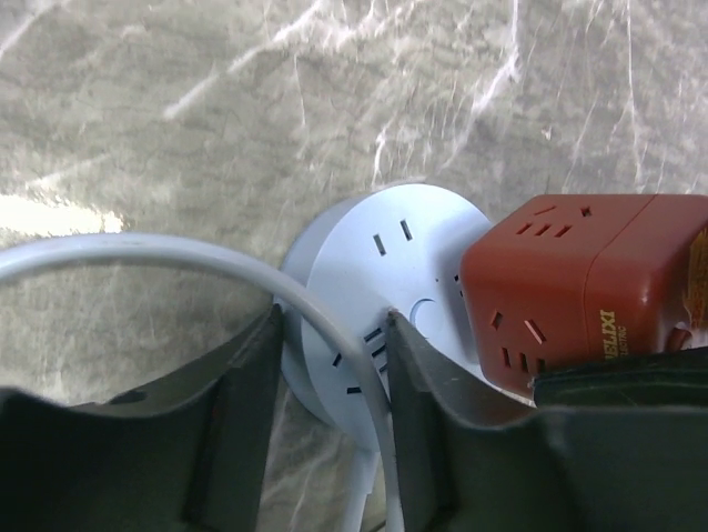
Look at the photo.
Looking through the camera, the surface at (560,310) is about 11.6 cm away.
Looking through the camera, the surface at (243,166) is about 15.8 cm away.
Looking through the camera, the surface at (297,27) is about 16.9 cm away.
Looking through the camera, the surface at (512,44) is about 22.8 cm away.
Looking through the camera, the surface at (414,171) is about 19.6 cm away.
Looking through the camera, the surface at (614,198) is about 13.6 cm away.
